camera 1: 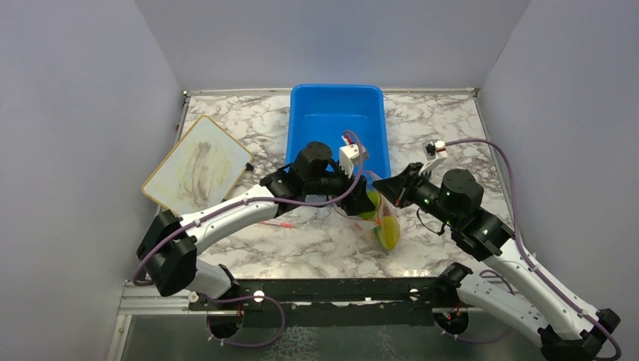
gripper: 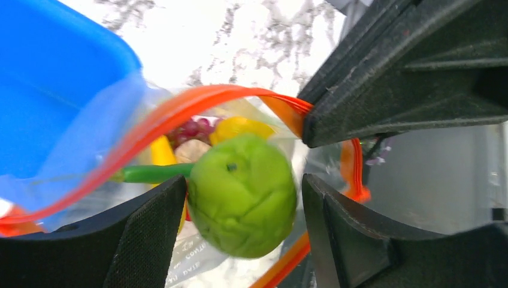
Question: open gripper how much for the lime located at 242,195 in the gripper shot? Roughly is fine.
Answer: 0.06 metres

